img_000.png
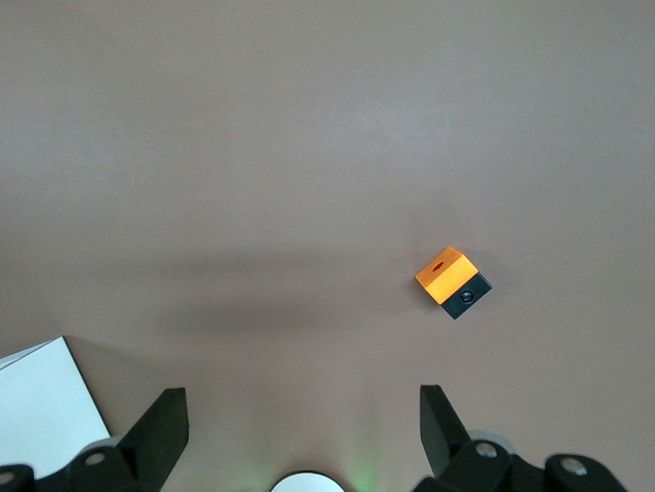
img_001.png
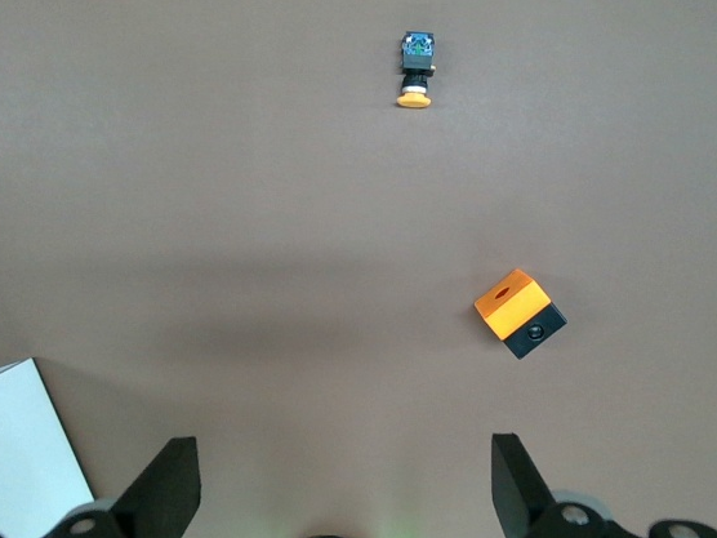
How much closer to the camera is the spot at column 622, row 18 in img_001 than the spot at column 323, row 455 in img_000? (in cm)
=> 12cm.
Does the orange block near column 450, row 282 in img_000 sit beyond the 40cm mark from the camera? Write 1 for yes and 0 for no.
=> 1
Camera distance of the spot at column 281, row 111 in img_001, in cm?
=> 60cm.
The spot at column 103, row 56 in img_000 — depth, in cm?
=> 58cm.
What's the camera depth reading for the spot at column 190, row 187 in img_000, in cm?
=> 61cm.
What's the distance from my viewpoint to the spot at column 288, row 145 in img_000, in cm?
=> 60cm.
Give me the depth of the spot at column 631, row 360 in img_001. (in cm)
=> 63cm.
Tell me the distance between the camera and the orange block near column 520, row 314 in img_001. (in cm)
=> 56cm.
